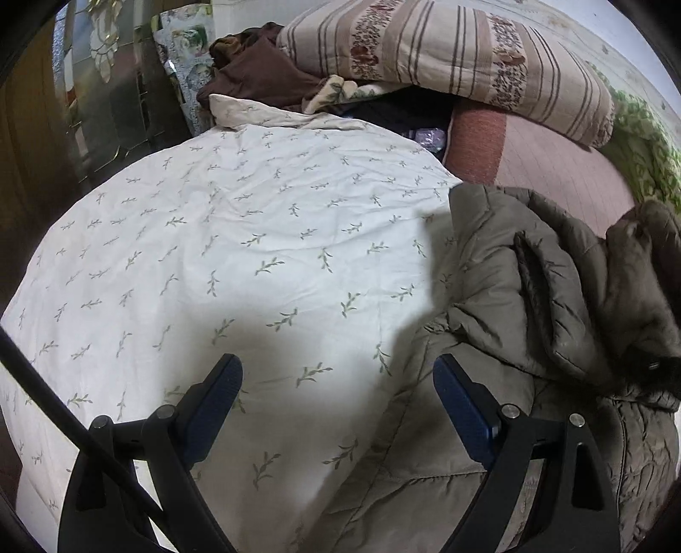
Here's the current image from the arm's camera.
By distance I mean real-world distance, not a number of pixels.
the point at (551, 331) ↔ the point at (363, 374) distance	13.9 centimetres.
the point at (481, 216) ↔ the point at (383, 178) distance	19.1 centimetres.
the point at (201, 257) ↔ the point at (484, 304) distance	25.3 centimetres.
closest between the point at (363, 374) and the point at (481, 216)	The point at (363, 374).
